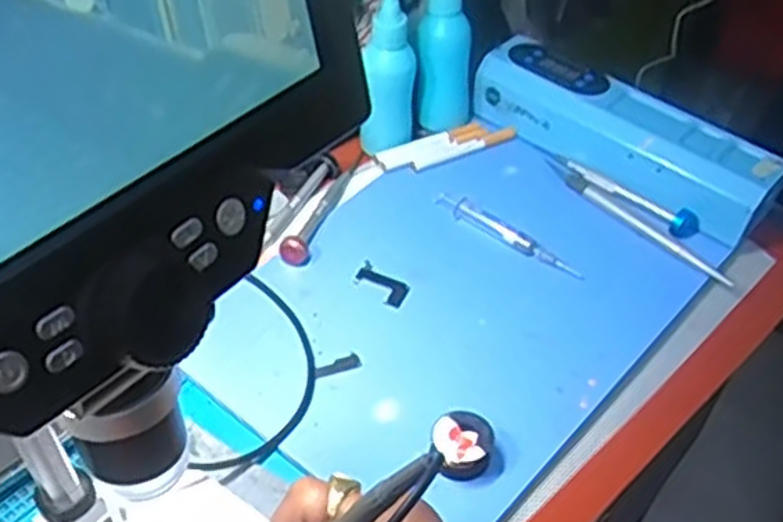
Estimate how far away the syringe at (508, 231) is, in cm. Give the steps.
Endpoints: (441, 197), (581, 275)
Physical size ≈ 9.9 cm
Size in the image = √((581 - 441)² + (275 - 197)²) = 160 px
Focal length ≈ 870 px
Depth = focal length · physical size / size in the image = 870 · 9.9 / 160 = 53.8 cm
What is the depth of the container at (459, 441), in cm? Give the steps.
Endpoints: (461, 410), (461, 481)
Physical size ≈ 3.7 cm
Size in the image = 481 - 410 = 71 px
Depth = focal length · physical size / size in the image = 870 · 3.7 / 71 = 45.3 cm
